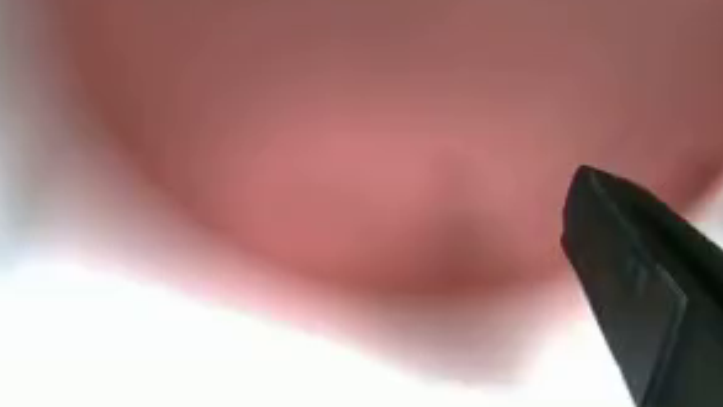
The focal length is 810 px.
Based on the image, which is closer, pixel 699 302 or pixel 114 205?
pixel 699 302

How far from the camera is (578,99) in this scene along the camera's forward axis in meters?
0.180

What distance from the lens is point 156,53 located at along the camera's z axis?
19.7cm

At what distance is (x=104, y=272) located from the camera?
192 millimetres

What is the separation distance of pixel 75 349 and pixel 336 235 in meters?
0.069

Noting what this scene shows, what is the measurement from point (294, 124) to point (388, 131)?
2.2 cm

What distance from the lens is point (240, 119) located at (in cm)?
19.1

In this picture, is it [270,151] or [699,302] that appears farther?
[270,151]

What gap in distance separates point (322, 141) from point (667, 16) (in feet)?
0.246

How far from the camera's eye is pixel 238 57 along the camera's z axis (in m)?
0.193

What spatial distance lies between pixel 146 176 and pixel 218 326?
4.1 centimetres

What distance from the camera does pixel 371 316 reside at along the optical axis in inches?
7.18

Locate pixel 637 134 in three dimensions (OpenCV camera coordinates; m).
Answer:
(0.055, -0.014, 0.177)

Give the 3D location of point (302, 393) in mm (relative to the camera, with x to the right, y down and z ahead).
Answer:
(-13, 43, 180)

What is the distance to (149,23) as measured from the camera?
198mm

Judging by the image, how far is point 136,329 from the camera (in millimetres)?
183

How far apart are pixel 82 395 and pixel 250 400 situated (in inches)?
1.62

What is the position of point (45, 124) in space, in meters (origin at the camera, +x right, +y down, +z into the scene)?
(-0.081, -0.020, 0.198)

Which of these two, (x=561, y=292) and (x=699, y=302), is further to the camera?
(x=561, y=292)

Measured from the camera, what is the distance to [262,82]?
191mm

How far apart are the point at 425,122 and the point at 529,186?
2.6 centimetres
